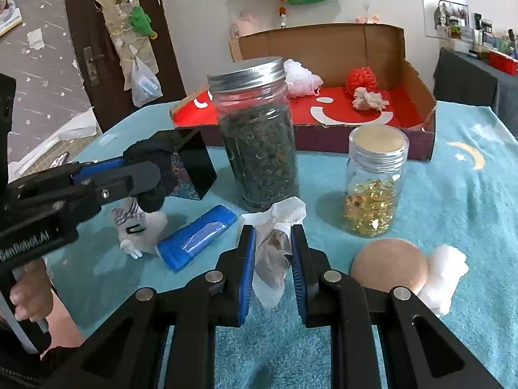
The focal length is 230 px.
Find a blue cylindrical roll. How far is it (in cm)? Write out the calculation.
Pixel: (195, 238)
Edge pixels: (187, 224), (207, 246)
Span in pixels = sqrt((207 - 187)^2 + (246 - 224)^2) = 30 px
Actual span ≈ 2.5 cm
Depth = focal length * actual span / span in pixels = 230 * 2.5 / 30 = 19.2 cm
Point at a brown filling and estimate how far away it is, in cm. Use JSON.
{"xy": [273, 256], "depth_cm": 11.8}
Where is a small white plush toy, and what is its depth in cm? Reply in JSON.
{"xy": [139, 230], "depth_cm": 18.1}
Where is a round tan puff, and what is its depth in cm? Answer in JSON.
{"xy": [388, 264], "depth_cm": 12.6}
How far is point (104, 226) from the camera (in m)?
0.22
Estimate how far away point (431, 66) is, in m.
0.96
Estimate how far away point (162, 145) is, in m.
0.13
